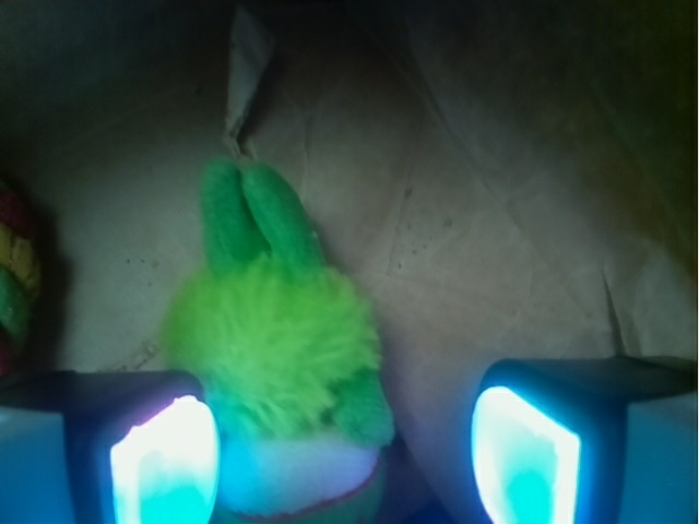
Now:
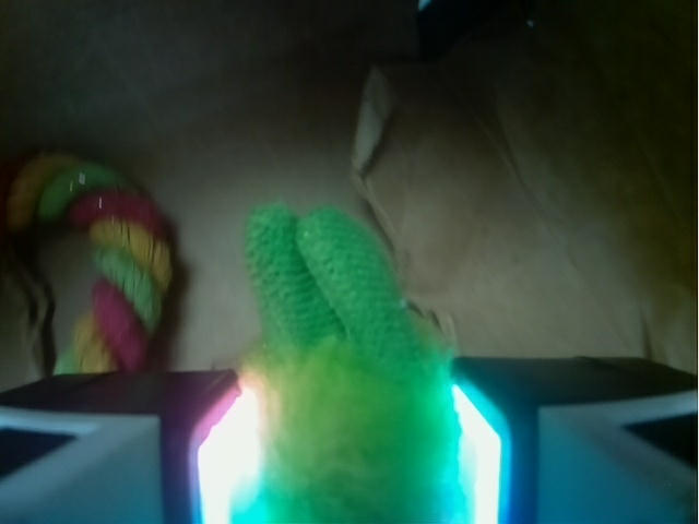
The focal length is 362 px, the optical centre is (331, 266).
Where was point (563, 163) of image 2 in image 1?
[494, 104]
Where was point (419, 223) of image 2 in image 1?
[325, 189]
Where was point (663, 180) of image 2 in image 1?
[612, 109]
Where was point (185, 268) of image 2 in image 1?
[64, 263]
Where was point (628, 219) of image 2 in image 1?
[576, 164]
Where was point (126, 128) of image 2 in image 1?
out of view
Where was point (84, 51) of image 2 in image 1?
out of view
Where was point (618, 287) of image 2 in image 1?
[572, 246]
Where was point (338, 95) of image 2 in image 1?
[229, 51]
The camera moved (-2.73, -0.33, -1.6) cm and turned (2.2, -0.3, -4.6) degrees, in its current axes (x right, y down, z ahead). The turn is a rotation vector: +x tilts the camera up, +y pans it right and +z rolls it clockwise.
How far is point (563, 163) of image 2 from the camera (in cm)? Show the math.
In image 1: (494, 104)
Lens distortion: too large to triangulate
Depth by eye ~ 11.4 cm
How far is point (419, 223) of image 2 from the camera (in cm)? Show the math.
In image 1: (325, 189)
Lens distortion: small
With the camera's turn undone = (325, 189) rotated by (-2.2, 0.3, 4.6) degrees = (333, 203)
Disparity in x = 333 - 419 = -86 px
Pixels from centre = 333 - 331 = 2 px
Depth = (focal length * move right - pixels from centre * move ahead) / disparity = (362 * (-2.73) - 2 * (-1.6)) / (-86) = (-988.26 - (-3.2)) / (-86) = -985.06 / (-86) = 11.5 cm
